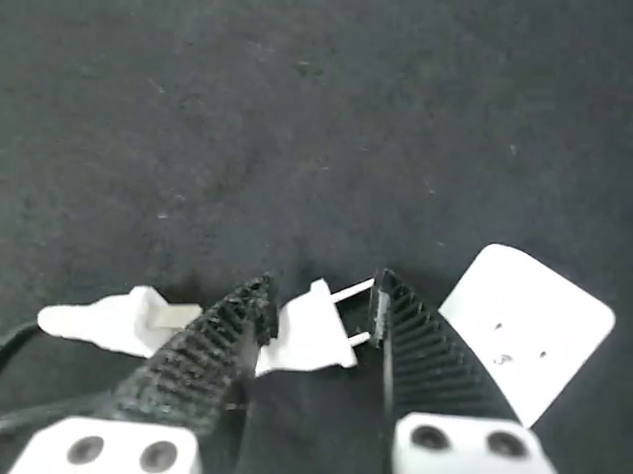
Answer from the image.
Input: Depth to the black tabletop near 298,118, please.
[a] 0.057 metres
[b] 0.038 metres
[c] 0.086 metres
[d] 0.129 metres
Output: [d]
Input: Depth to the surface at 361,32, please.
[a] 0.274 metres
[b] 0.594 metres
[c] 0.127 metres
Output: [c]
Input: Depth to the surface at 485,197, please.
[a] 0.255 metres
[b] 0.125 metres
Output: [b]
Input: Depth to the surface at 43,16, please.
[a] 0.294 metres
[b] 0.136 metres
Output: [b]
Input: Depth to the surface at 104,254, please.
[a] 0.136 metres
[b] 0.371 metres
[c] 0.225 metres
Output: [a]
Input: Depth to the surface at 394,248, please.
[a] 0.066 metres
[b] 0.128 metres
Output: [b]
Input: depth from camera for the surface at 328,297
[a] 0.125 metres
[b] 0.241 metres
Output: [a]
